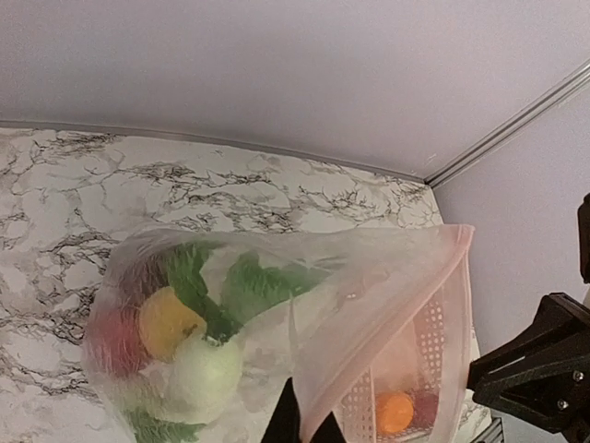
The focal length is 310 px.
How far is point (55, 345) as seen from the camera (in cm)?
28.6

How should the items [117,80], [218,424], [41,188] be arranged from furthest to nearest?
1. [117,80]
2. [41,188]
3. [218,424]

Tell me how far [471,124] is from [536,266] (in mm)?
382

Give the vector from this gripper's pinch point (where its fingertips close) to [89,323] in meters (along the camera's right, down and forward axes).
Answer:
(-0.267, 0.068, 0.226)

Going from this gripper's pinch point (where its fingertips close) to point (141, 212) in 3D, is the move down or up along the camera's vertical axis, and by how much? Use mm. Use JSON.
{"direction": "up", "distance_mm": 75}

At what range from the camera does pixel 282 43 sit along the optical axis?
1.314 ft

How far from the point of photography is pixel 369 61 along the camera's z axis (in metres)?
0.455

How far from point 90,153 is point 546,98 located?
97.4 cm

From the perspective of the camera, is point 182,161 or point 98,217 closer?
point 98,217

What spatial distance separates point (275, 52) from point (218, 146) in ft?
0.669

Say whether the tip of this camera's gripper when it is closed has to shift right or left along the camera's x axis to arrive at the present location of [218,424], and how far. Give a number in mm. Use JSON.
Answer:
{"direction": "left", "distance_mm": 62}

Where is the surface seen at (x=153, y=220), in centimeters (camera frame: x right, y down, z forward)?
(-21.7, -1.1, 42.5)

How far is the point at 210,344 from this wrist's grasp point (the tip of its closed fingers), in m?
0.092

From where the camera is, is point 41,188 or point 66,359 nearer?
point 66,359

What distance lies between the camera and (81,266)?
1.130ft

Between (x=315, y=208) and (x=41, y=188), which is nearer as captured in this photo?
(x=41, y=188)

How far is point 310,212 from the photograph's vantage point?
0.582 m

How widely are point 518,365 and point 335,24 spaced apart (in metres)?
0.451

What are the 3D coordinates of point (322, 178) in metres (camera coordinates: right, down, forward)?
(0.044, -0.101, 0.638)

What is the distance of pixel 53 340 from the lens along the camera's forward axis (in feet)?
0.941

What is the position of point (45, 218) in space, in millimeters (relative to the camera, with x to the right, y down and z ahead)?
(-360, -13, 338)

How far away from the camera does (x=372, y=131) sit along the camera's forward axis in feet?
2.076

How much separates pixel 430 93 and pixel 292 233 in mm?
386

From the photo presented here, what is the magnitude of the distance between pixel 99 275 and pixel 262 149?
0.376 m

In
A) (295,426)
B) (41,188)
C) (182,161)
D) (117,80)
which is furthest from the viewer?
(182,161)

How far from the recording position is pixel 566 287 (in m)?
0.532

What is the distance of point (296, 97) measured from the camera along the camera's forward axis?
50.9cm
